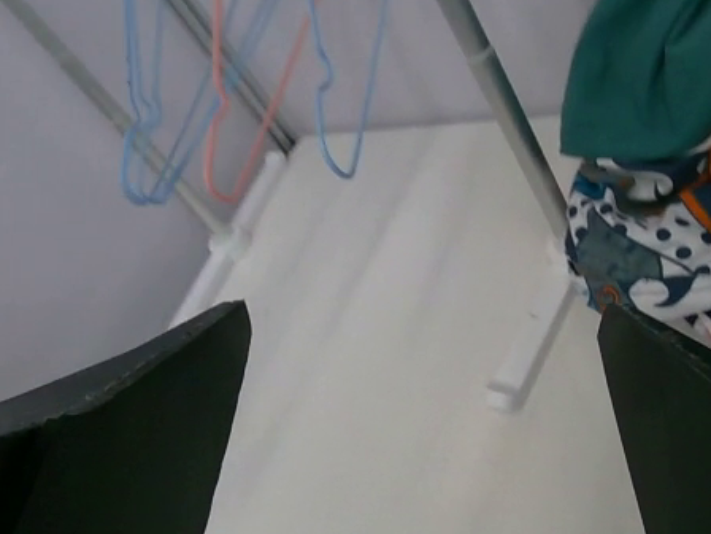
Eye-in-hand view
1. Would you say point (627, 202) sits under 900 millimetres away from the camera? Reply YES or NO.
YES.
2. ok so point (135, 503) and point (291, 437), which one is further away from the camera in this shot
point (291, 437)
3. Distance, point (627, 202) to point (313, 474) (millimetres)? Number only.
413
